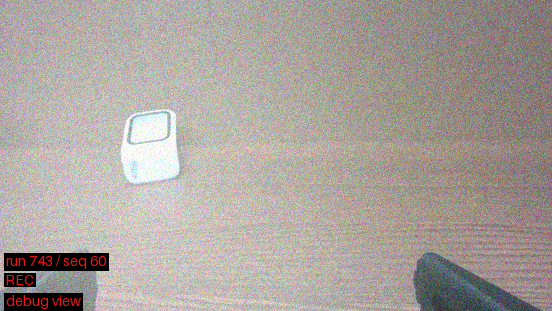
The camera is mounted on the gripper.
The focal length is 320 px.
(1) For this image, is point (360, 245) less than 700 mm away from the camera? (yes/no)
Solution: yes
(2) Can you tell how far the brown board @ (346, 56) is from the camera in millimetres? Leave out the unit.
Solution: 559
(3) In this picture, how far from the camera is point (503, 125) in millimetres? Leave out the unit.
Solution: 581
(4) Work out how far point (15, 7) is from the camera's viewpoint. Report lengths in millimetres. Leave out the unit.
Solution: 586
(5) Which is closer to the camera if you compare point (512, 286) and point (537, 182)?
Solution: point (512, 286)
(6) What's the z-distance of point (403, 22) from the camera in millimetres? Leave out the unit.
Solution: 525
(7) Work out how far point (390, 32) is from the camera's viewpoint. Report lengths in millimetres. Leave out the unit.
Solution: 534
